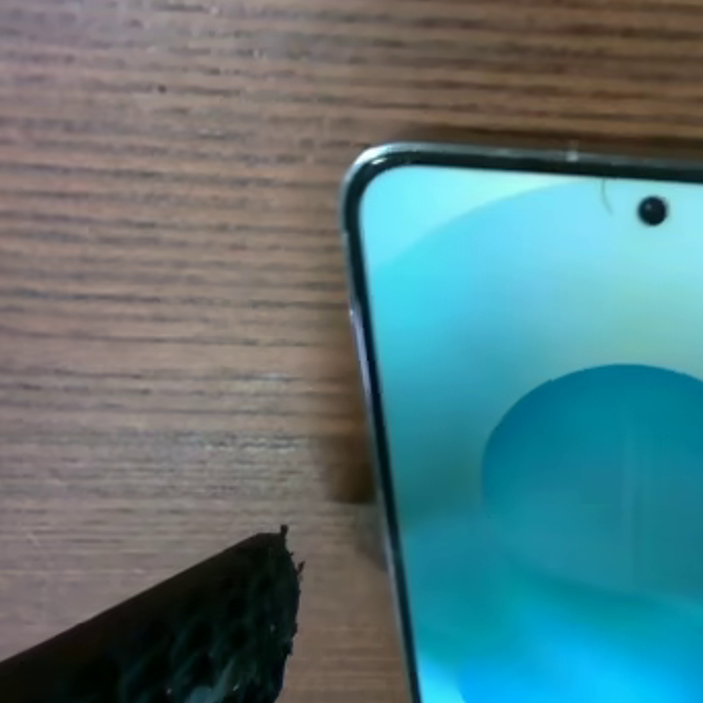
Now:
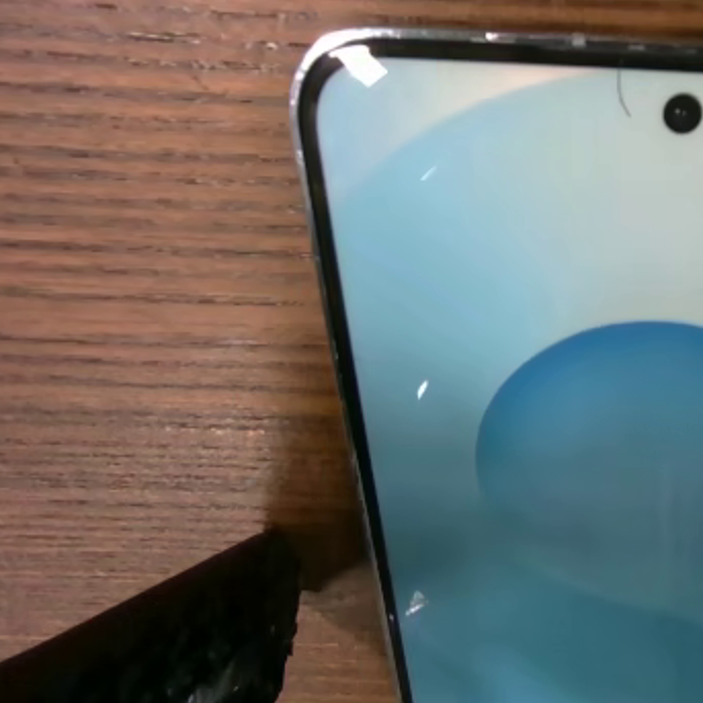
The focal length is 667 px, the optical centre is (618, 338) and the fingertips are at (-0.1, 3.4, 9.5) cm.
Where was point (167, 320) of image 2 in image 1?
[213, 358]
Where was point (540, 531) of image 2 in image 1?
[532, 529]
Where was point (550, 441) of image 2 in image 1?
[541, 457]
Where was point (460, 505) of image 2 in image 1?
[465, 509]
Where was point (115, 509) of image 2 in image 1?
[156, 516]
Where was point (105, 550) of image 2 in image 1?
[144, 551]
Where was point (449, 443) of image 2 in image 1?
[459, 462]
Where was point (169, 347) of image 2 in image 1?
[213, 380]
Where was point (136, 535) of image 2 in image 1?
[172, 538]
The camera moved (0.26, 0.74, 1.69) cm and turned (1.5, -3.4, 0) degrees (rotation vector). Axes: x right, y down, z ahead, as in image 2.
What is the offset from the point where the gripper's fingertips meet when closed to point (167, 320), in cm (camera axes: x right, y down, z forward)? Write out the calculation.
Same point in image 1: (213, 358)
Lens distortion: small
Corrected for the turn = (213, 358) rotated by (-1.5, 3.4, 0) degrees = (265, 375)
Parallax in x = 265 − 167 = 98 px
Pixels from centre = 265 − 618 = -353 px
Depth = (focal length × move right − pixels from centre × move ahead) ÷ parallax = (667 × 0.26 − (-353) × 1.69) ÷ 98 = (173.42 − (-596.57)) ÷ 98 = 769.99 ÷ 98 = 7.9 cm
Right of the camera = (x − centre x) × depth ÷ focal length = (167 − 618) × 7.9 ÷ 667 = -5.3 cm
Down from the camera = (y − centre y) × depth ÷ focal length = (320 − 338) × 7.9 ÷ 667 = -0.2 cm
Offset = (right, down, depth) − fingertips = (-5.3, -0.2, 7.9) − (-0.1, 3.4, 9.5) = (-5.2, -3.6, -1.6) cm
Would the fingertips close on that exact spot? no
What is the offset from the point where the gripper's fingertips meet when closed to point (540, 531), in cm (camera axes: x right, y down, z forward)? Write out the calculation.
Same point in image 1: (532, 529)
Lens distortion: small
Corrected for the turn = (532, 529) rotated by (-1.5, 3.4, 0) degrees = (571, 547)
Parallax in x = 571 − 540 = 31 px
Pixels from centre = 571 − 618 = -47 px
Depth = (focal length × move right − pixels from centre × move ahead) ÷ parallax = (667 × 0.26 − (-47) × 1.69) ÷ 31 = (173.42 − (-79.43)) ÷ 31 = 252.85 ÷ 31 = 8.2 cm
Right of the camera = (x − centre x) × depth ÷ focal length = (540 − 618) × 8.2 ÷ 667 = -1.0 cm
Down from the camera = (y − centre y) × depth ÷ focal length = (531 − 338) × 8.2 ÷ 667 = 2.4 cm
Offset = (right, down, depth) − fingertips = (-1.0, 2.4, 8.2) − (-0.1, 3.4, 9.5) = (-0.9, -1.0, -1.3) cm
Would the fingertips close on that exact spot? maybe
